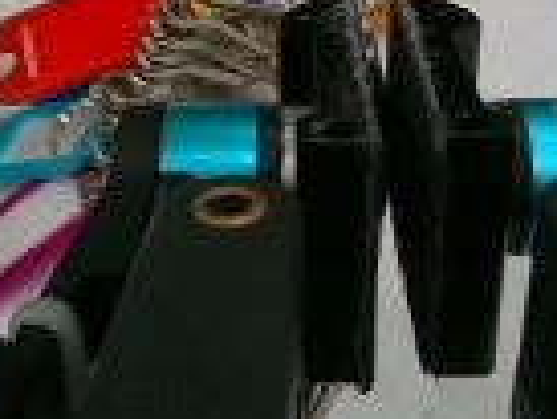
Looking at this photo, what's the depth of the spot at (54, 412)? It's roughly 67 millimeters from the lens.
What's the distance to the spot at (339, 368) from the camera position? The camera is 94 millimeters from the spot at (339, 368).
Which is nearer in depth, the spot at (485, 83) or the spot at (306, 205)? The spot at (306, 205) is closer to the camera.
